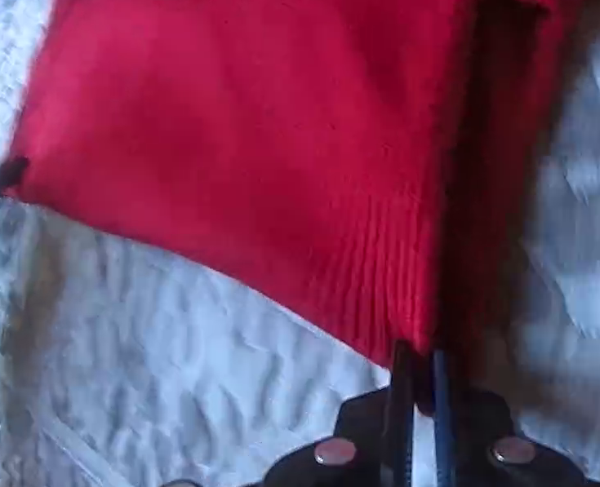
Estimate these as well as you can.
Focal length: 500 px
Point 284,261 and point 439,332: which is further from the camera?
point 284,261
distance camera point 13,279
37.9 centimeters
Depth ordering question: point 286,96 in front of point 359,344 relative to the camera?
nope
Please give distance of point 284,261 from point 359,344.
4.3 centimeters
